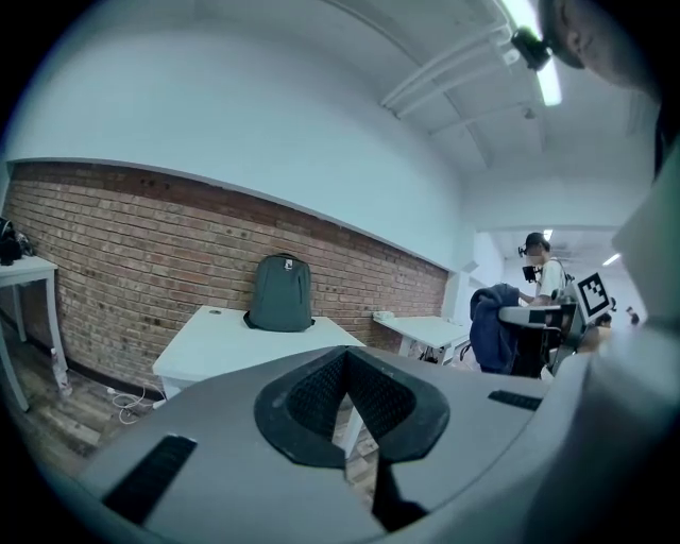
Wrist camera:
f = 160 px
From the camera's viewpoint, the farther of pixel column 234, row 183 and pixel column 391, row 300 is pixel column 391, row 300.
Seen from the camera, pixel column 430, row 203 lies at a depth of 60.9 inches.
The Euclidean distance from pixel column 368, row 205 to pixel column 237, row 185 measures 32.8 inches.
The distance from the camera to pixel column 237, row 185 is 26.4 inches.
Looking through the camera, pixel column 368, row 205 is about 43.2 inches away.
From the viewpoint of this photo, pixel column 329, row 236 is 43.8 inches away.
